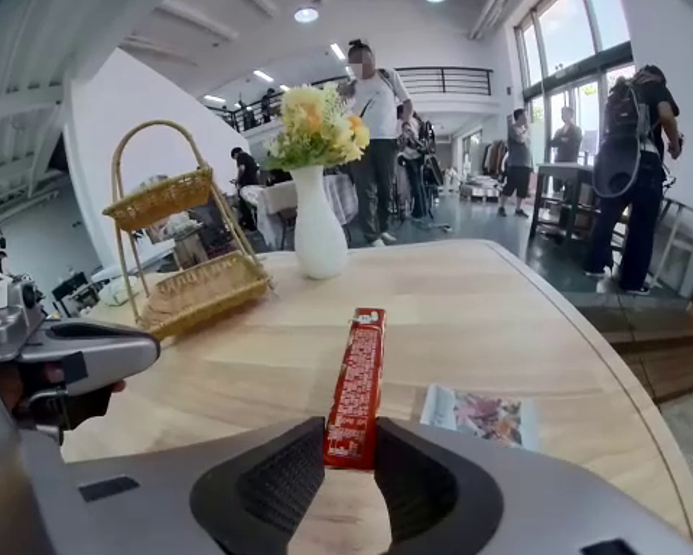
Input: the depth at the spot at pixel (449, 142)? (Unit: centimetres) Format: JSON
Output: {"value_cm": 480.4}
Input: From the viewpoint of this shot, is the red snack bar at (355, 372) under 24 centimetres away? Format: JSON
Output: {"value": true}
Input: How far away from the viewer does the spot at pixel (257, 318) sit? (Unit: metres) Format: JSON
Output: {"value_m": 0.323}
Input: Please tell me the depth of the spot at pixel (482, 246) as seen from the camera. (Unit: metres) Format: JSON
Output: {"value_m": 0.486}
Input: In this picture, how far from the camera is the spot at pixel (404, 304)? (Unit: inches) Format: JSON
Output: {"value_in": 11.9}
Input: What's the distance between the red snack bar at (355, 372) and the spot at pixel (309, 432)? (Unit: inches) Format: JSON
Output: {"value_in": 1.8}
